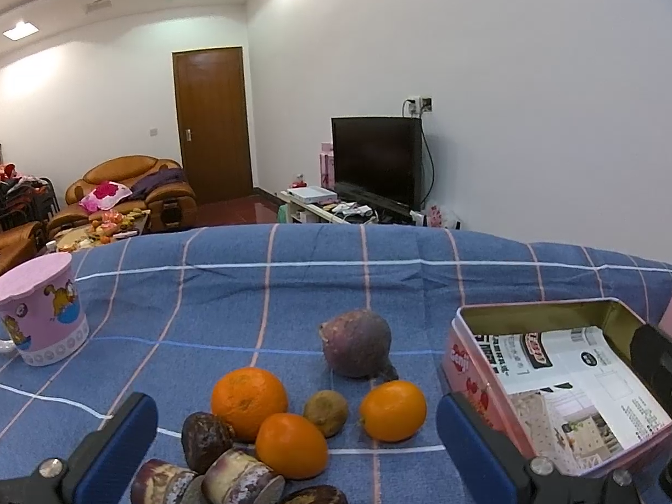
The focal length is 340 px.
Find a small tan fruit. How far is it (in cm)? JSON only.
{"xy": [325, 408], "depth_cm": 18.7}
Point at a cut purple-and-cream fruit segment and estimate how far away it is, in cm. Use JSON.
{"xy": [242, 487], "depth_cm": 13.1}
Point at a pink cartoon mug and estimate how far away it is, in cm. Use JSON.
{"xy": [35, 299], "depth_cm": 22.9}
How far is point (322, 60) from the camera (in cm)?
207.5
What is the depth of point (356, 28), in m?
1.59
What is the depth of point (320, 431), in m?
0.18
